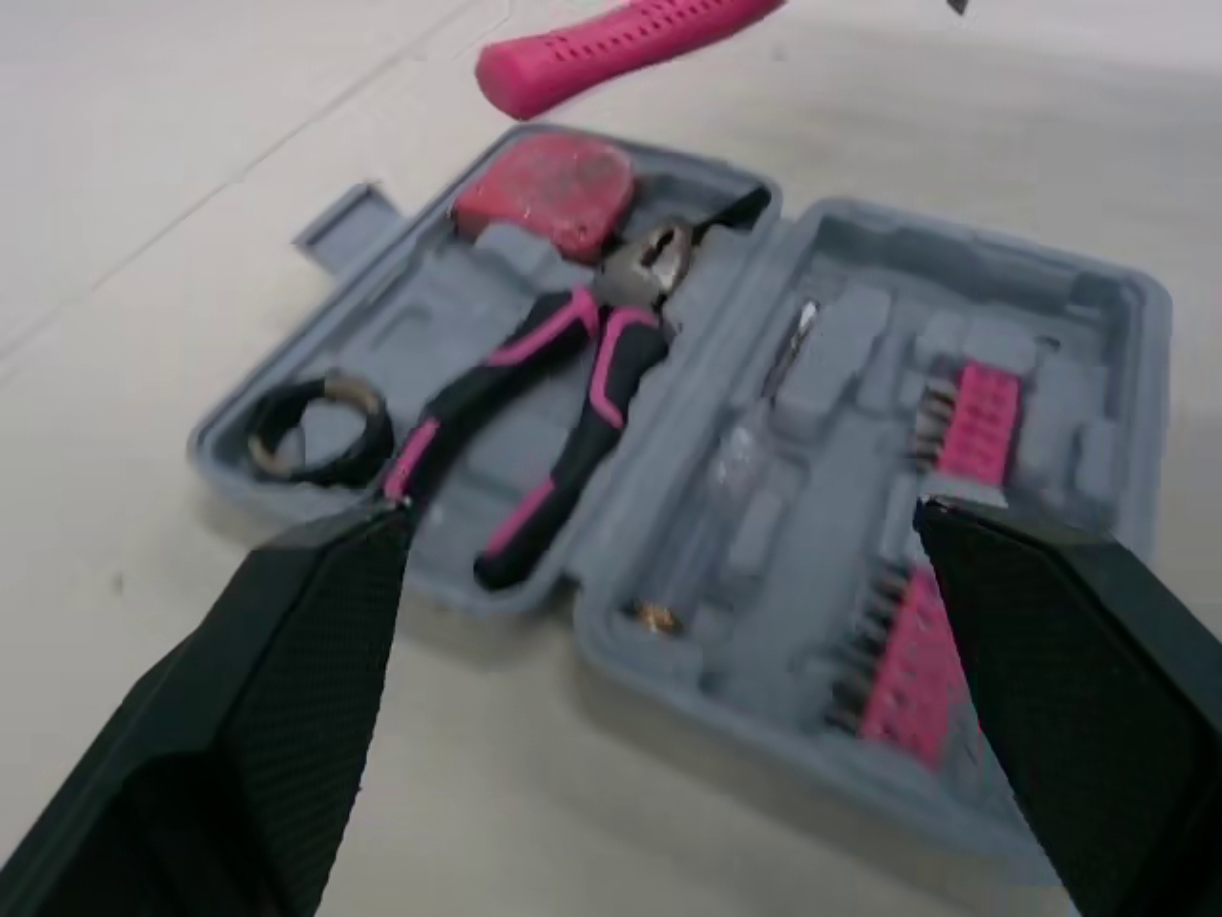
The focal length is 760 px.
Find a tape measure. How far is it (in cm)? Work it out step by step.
Pixel: (556, 182)
Opposite edges: (483, 174), (628, 209)
Size in the image = √((628 − 483)² + (209 − 174)²) = 149 px
True size ≈ 6.0 cm
Distance from the camera = focal length × true size ÷ size in the image = 760 × 6.0 ÷ 149 = 30.6 cm
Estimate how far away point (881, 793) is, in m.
0.15
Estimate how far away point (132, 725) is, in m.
0.06
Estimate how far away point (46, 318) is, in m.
0.30
